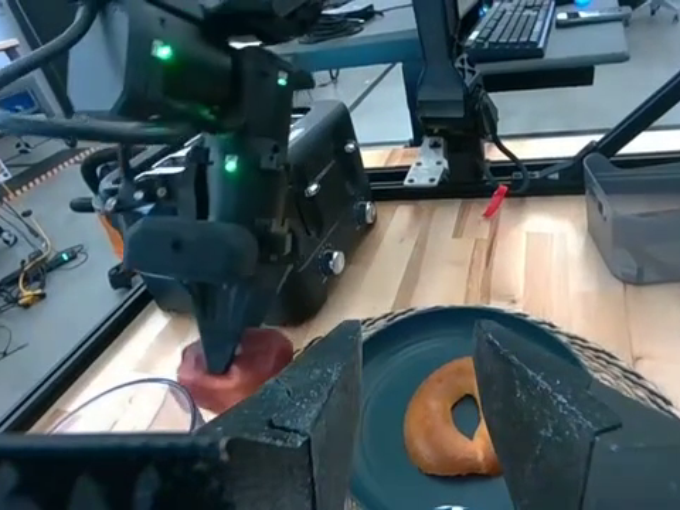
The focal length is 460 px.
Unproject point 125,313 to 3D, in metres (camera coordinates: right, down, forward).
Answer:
(-0.256, 0.071, 0.569)

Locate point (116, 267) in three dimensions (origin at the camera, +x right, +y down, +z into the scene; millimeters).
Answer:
(-1074, 60, 2305)

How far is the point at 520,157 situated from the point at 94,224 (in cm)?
298.7

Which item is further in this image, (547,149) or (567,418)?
(547,149)

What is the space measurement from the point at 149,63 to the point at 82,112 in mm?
47

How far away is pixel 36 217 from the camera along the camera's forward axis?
328.4 cm

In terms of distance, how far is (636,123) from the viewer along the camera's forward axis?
49.4 centimetres

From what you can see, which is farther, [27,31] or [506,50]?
[27,31]

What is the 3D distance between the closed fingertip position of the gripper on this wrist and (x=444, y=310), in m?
0.305

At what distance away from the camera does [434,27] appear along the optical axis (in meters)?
0.502

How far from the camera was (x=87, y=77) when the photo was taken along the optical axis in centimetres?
24.9

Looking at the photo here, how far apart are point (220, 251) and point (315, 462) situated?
0.625ft

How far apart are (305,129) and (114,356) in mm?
329

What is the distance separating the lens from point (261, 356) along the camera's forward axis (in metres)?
0.333

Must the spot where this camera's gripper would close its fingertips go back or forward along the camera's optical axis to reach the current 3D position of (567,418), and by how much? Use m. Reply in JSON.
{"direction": "back", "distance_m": 0.047}

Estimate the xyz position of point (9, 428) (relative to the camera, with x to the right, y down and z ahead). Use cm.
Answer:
(-31.1, 16.4, 45.3)

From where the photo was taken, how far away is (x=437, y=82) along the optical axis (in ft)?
1.760

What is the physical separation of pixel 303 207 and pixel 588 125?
2473mm

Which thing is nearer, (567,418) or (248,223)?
(567,418)

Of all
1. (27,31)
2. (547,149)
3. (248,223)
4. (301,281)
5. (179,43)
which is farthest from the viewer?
(27,31)

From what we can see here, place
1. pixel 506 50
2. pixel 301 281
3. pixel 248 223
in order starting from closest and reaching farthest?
pixel 248 223 < pixel 301 281 < pixel 506 50

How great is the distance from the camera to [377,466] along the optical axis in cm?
32.7

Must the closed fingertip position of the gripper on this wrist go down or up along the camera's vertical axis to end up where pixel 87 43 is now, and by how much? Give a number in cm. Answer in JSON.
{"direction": "up", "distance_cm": 13.1}

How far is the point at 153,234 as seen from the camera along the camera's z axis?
0.243m

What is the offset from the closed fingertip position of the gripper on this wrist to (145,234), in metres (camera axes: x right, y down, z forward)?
(-0.118, -0.031, 0.135)

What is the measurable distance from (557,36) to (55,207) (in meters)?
3.453

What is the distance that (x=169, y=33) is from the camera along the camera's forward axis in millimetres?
241
